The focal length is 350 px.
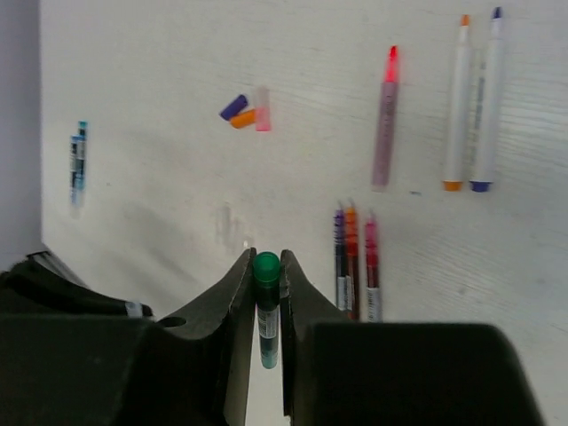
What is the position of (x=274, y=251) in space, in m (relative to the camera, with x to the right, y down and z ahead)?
(-0.010, 0.033, 0.349)

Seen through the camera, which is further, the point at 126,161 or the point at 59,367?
the point at 126,161

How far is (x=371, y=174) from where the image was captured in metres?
0.28

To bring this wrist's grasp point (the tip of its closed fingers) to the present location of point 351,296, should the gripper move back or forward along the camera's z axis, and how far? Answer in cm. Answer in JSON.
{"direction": "forward", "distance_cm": 14.4}

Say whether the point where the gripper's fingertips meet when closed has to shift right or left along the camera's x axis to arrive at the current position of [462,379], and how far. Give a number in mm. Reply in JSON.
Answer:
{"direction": "right", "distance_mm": 23}

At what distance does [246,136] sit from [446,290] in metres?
0.23

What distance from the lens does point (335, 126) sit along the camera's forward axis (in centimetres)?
29.0

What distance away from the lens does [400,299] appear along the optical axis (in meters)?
0.28

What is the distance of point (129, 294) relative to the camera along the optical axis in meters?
0.54

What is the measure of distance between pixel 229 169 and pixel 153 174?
13.9 centimetres

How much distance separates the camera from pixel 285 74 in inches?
12.26

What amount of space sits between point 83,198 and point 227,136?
35.5 centimetres

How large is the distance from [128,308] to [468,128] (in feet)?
1.05

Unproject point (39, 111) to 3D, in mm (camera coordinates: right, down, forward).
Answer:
(-483, -210, 677)

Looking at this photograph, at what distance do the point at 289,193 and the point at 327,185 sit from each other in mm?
41

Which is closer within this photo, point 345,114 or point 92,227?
point 345,114

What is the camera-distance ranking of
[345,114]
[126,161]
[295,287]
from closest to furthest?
[295,287] → [345,114] → [126,161]

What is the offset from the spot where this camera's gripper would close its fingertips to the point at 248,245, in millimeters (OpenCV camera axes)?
(-31, 12, 219)

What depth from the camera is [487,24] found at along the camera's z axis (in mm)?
218

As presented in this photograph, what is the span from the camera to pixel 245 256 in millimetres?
131

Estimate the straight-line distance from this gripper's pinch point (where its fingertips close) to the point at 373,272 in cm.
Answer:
15.5

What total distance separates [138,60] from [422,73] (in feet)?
1.17

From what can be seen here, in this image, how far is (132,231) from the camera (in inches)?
19.81

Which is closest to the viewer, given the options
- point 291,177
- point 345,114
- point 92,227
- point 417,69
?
point 417,69

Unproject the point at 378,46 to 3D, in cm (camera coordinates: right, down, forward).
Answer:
(7.1, -12.9, 26.0)

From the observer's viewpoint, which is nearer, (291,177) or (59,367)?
(59,367)

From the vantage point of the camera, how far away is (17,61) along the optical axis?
24.62 inches
